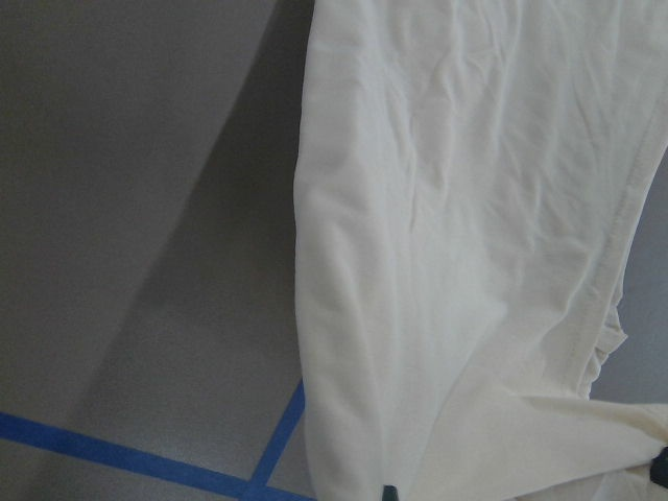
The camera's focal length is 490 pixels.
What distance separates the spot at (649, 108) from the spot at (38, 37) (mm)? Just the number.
391
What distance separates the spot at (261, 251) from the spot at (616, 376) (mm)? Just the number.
309
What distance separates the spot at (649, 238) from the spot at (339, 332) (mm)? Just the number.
331
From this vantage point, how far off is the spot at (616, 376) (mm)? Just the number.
380
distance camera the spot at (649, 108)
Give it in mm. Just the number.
360
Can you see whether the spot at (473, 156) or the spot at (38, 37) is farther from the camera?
spot at (473, 156)
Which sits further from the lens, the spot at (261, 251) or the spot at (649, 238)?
spot at (649, 238)
